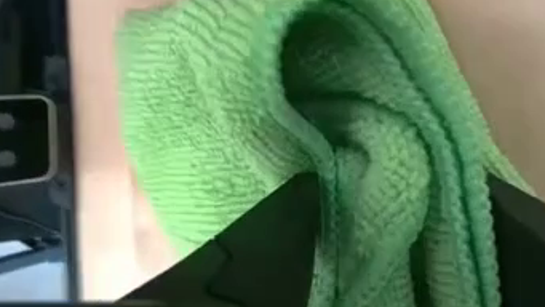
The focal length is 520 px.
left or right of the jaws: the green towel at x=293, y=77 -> left
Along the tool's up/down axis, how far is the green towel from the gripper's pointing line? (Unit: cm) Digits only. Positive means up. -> +2.0
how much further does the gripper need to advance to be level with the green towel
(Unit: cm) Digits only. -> 1.7
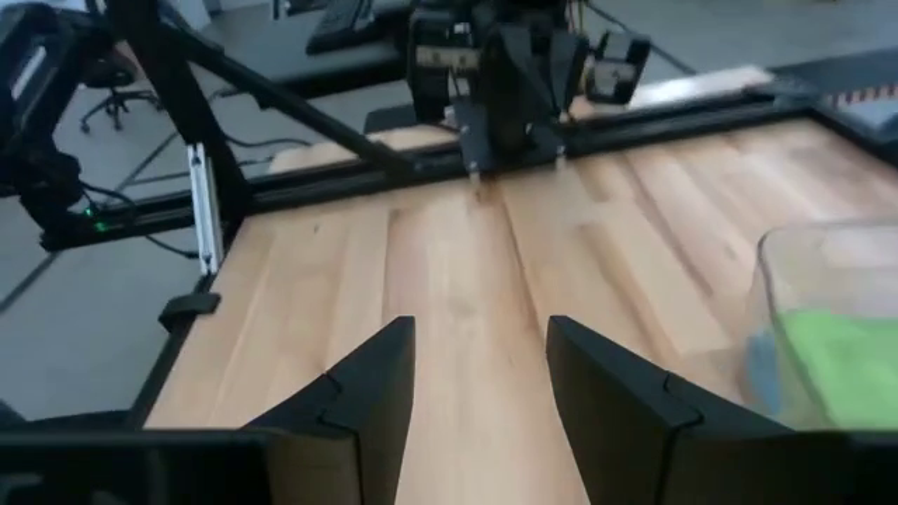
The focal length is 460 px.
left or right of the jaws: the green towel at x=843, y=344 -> right
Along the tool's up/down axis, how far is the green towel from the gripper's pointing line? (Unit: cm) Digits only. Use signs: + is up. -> -8.2
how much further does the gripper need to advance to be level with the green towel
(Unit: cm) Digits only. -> 12.8
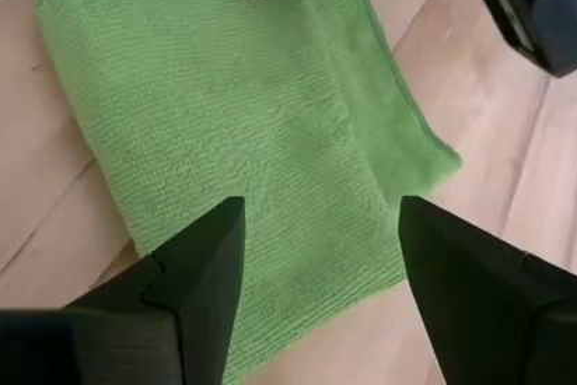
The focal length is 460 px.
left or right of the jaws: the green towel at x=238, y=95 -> left
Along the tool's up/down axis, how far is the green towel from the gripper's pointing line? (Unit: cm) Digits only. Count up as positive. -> +0.6
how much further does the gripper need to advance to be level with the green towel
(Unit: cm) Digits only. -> 8.3
